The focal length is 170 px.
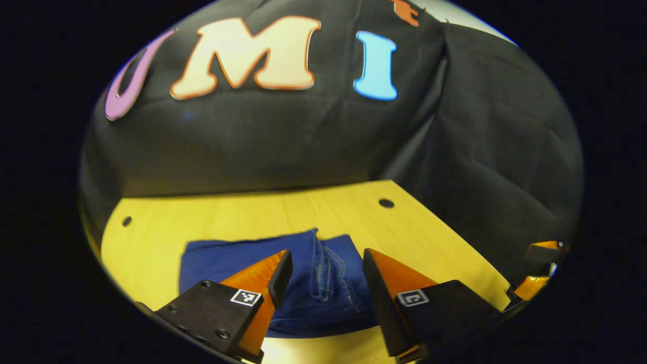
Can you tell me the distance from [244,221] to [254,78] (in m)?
0.378

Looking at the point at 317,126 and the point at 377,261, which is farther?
the point at 317,126

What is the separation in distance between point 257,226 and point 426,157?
2.267 ft

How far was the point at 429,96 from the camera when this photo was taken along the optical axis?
0.479 meters

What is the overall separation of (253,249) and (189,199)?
0.319m

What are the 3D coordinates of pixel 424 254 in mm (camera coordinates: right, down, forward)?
(226, 186, 302)

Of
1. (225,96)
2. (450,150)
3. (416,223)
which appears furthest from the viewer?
(450,150)

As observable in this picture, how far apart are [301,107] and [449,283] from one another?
0.432 m

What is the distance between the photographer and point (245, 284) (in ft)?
0.253

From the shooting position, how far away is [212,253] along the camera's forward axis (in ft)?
0.828

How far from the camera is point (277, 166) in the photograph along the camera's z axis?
449 mm

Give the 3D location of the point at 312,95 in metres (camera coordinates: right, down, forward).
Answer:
(-0.029, -0.238, 0.364)

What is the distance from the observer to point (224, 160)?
37.9 cm

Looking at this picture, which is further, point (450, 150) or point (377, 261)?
point (450, 150)

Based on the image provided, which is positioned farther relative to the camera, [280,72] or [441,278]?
[280,72]

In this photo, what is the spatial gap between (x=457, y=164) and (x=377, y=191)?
36.6 centimetres

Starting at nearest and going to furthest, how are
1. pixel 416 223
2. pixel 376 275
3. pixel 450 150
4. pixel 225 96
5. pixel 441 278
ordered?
pixel 376 275 → pixel 441 278 → pixel 225 96 → pixel 416 223 → pixel 450 150

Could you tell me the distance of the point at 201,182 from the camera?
0.386m

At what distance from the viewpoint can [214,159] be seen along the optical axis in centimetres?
36.6

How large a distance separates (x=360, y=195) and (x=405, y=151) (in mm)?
280

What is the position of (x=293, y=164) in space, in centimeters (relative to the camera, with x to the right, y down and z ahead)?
(-8.3, -5.4, 46.3)

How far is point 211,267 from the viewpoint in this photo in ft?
0.727

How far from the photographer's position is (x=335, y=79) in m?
0.358
